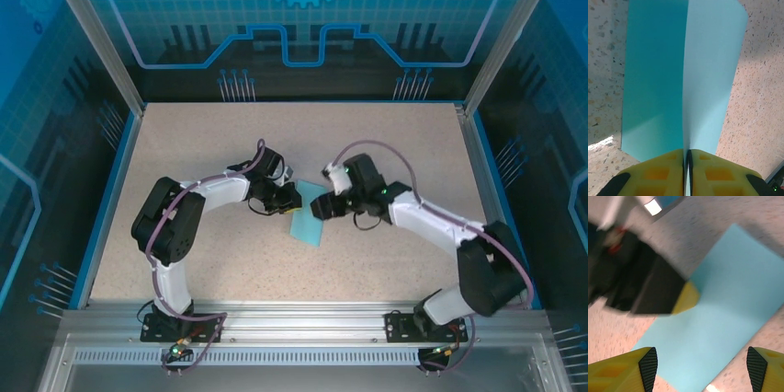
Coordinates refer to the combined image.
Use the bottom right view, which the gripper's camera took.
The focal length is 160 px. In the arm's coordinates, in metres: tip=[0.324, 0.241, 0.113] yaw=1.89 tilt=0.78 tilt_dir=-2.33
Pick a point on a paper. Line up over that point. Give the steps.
Paper: pixel (731, 322)
Spot straight below the gripper: (738, 342)
Offset right in the image ≈ -0.004 m
Offset up in the image ≈ 0.021 m
Image right, in the arm's axes = (cos(yaw), sin(yaw)) = (cos(1.89), sin(1.89)) = (-0.314, 0.949)
Image up, in the arm's axes = (-sin(yaw), cos(yaw)) = (-0.949, -0.314)
Move = offset right × image right + offset up × image up = -0.004 × (-0.314, 0.949) + 0.021 × (-0.949, -0.314) = (-0.019, -0.010) m
Goal = tip + move = (0.324, 0.241) + (-0.019, -0.010) = (0.305, 0.231) m
Distance to move = √((-0.019)² + (-0.010)²) = 0.021 m
Lined up already (within 0.02 m)? 0.021 ≥ 0.02, so no
